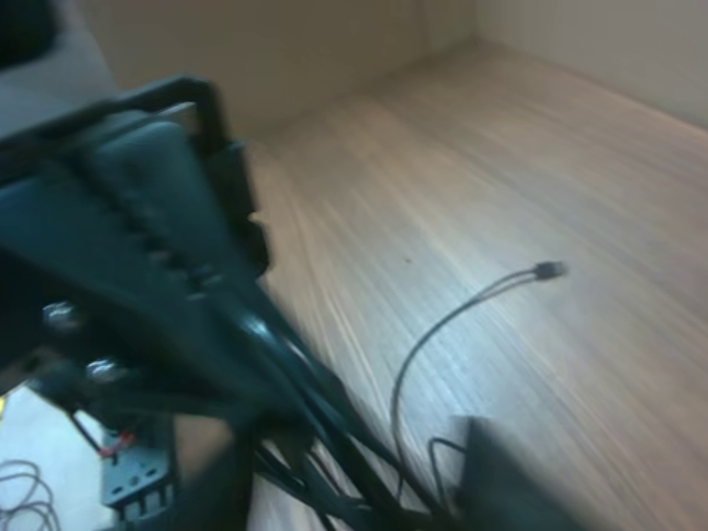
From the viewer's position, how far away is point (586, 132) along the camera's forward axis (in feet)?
2.183

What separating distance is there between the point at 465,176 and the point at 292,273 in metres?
0.278

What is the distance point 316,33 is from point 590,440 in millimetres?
799

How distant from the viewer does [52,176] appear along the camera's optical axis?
103mm

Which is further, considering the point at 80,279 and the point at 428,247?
the point at 428,247

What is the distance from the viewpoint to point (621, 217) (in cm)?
53.9

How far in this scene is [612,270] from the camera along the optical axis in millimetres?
493

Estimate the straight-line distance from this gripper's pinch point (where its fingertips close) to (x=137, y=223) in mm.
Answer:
65

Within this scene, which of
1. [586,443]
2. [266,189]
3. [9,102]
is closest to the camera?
[9,102]

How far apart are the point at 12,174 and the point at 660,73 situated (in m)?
0.760

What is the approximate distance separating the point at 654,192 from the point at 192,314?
1.992 ft

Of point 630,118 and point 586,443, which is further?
point 630,118

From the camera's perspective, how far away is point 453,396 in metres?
0.448

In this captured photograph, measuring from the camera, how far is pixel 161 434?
48.7 centimetres

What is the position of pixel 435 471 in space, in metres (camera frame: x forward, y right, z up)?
(0.404, 0.070, -0.175)

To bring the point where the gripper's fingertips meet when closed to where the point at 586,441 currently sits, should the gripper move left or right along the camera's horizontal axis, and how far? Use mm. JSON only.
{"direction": "right", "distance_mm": 188}

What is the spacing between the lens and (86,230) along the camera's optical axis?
0.097 metres

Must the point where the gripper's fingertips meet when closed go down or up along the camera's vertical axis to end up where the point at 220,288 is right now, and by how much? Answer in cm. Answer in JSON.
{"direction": "up", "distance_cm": 3.0}

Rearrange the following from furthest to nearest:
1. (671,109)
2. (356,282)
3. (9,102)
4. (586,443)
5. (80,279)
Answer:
1. (671,109)
2. (356,282)
3. (586,443)
4. (9,102)
5. (80,279)

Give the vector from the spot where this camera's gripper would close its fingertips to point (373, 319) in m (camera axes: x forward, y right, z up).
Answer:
(0.447, 0.020, -0.026)

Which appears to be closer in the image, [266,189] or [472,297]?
[472,297]

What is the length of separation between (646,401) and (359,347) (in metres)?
0.273

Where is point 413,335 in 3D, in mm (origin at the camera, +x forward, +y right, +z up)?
(509, 64, -75)

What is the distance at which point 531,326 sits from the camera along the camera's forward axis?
474 millimetres

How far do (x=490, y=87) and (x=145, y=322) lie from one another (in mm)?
852

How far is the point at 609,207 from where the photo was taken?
0.555 meters

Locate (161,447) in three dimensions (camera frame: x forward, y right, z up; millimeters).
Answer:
(474, -189, -179)
